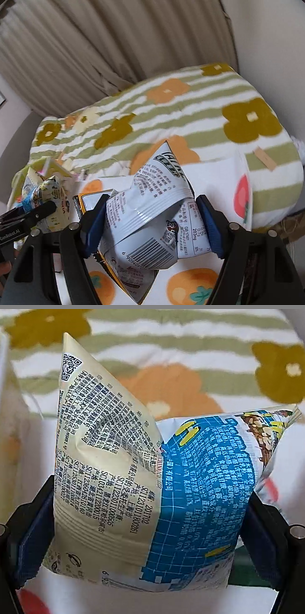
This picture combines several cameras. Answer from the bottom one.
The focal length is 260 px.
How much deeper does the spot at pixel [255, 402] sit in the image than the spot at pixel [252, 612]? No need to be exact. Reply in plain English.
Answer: Looks like 36 centimetres.
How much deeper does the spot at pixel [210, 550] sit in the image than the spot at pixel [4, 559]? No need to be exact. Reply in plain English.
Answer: Looks like 3 centimetres.
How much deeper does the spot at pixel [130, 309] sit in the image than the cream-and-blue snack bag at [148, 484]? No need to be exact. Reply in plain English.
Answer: Looks like 58 centimetres.
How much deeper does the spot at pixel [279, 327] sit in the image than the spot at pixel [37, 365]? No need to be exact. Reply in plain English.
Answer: Looks like 20 centimetres.
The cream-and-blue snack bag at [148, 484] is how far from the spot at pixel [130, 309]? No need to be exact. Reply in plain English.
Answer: Roughly 75 centimetres in a straight line.
